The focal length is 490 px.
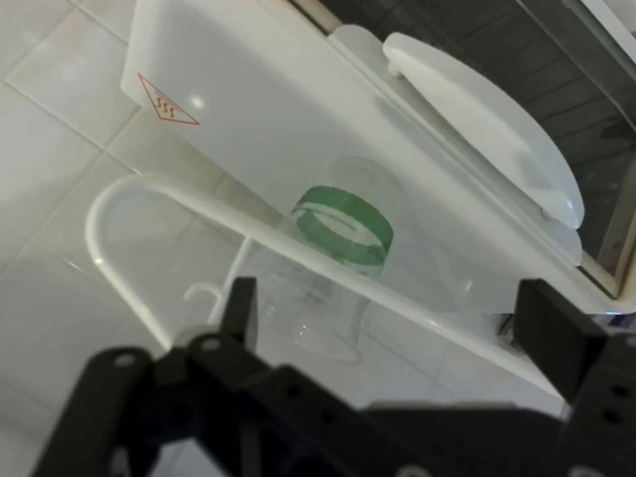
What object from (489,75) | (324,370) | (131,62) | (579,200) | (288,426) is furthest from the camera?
(324,370)

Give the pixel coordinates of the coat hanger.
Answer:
(317, 262)

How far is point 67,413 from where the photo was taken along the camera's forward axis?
0.090 meters

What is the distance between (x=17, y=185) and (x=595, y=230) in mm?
480

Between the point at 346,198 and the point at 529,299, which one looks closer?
the point at 529,299

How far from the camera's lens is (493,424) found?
3.65 inches

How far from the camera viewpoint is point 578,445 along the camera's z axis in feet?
0.252

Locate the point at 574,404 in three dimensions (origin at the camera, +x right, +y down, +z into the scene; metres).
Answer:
(0.047, 0.030, 0.090)

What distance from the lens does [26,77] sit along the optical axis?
46.0 centimetres

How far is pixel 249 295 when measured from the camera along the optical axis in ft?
0.464

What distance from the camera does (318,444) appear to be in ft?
0.256

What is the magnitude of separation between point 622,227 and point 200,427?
311mm

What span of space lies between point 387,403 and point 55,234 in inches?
15.37

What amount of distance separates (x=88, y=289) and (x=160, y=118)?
0.178 meters

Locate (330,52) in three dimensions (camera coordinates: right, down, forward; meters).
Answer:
(0.006, -0.091, 0.239)

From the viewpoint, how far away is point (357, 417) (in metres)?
0.084

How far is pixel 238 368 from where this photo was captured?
0.105 metres

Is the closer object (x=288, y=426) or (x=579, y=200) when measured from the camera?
(x=288, y=426)
